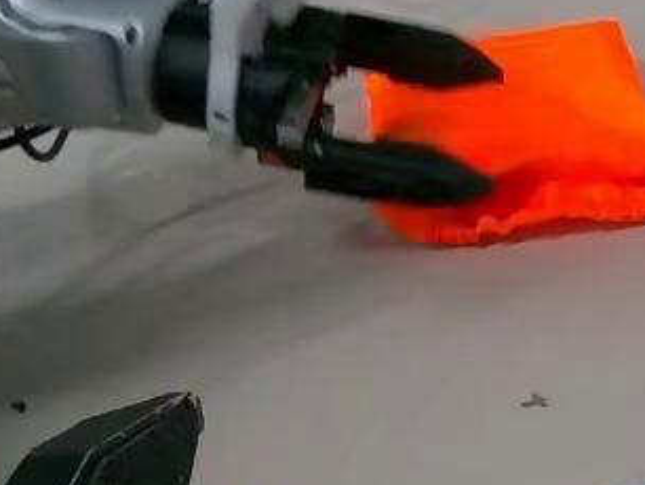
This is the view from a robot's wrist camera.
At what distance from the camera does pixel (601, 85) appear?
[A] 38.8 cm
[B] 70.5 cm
A
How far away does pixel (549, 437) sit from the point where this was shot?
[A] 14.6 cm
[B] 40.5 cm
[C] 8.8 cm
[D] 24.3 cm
D
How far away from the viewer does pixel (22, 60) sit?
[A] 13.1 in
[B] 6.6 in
A
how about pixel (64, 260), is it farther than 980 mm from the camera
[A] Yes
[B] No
B
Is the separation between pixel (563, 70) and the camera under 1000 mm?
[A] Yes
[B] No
A
